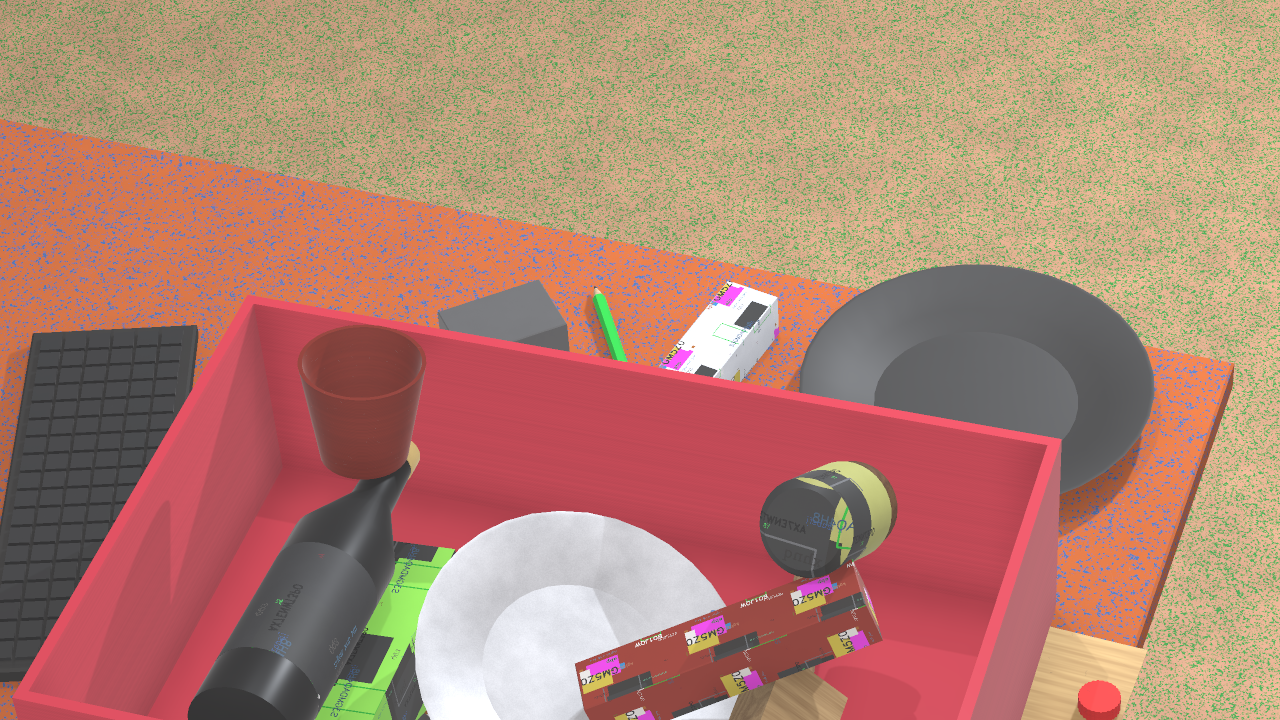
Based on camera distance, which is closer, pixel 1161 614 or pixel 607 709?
pixel 607 709

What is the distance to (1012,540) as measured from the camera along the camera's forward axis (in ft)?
8.028

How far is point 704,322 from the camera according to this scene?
2.675 metres

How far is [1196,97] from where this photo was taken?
384.8 cm

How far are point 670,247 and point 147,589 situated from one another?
4.502 ft

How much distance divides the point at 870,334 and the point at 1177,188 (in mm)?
1128

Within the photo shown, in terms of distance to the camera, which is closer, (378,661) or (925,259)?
(378,661)

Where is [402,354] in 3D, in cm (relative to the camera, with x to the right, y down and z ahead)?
(-16.7, -0.4, 246.2)

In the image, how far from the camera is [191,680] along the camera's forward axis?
2.486m

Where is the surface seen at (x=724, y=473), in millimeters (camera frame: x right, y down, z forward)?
(60, 81, 2492)

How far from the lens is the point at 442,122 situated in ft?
12.765

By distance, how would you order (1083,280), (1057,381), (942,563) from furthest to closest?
(1083,280)
(1057,381)
(942,563)

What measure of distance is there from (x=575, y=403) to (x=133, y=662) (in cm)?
36.0

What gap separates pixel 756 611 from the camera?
2319 millimetres

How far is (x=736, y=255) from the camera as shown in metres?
3.700

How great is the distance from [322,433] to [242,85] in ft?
5.198

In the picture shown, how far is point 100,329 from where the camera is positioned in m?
2.768

